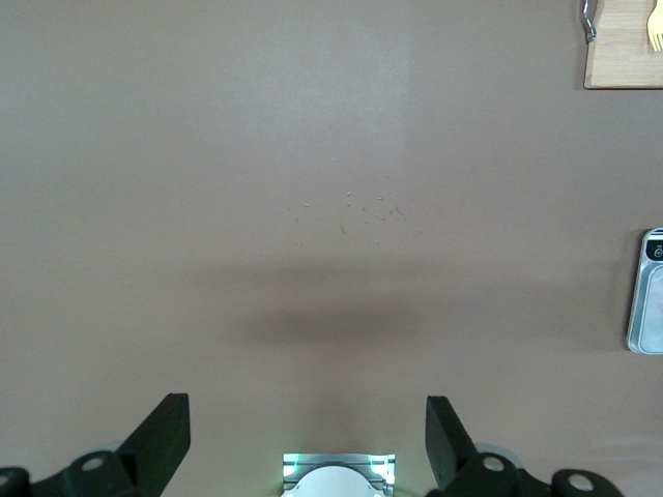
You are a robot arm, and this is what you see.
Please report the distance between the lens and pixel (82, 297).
62.9cm

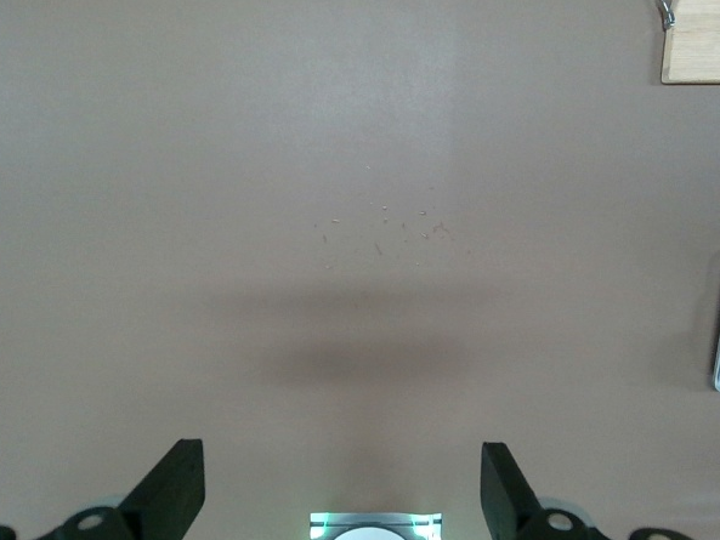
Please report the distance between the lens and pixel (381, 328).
63.1cm

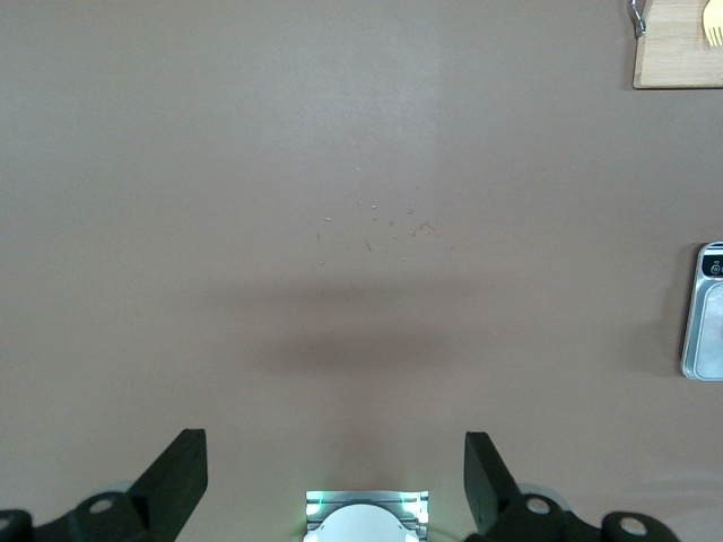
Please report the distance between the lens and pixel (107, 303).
62.1cm

